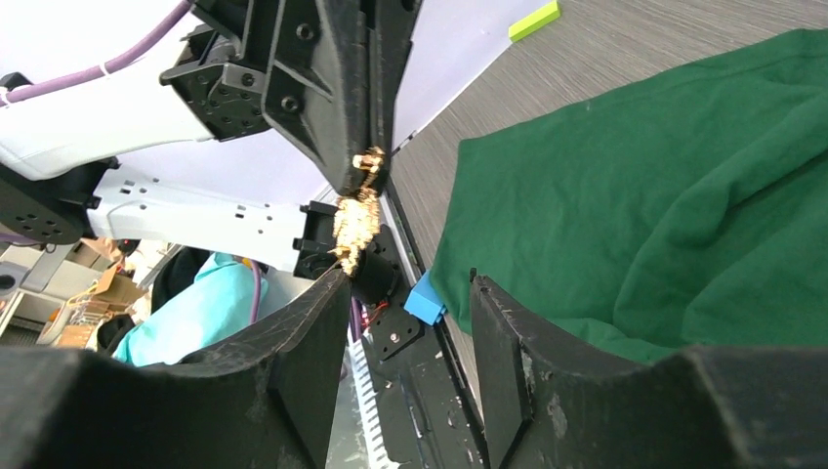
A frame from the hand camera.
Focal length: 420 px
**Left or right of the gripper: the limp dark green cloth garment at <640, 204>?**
Right

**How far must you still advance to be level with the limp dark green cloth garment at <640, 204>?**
7.2 inches

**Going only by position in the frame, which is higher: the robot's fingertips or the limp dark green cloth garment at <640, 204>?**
The limp dark green cloth garment at <640, 204>

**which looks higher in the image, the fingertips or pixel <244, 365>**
The fingertips

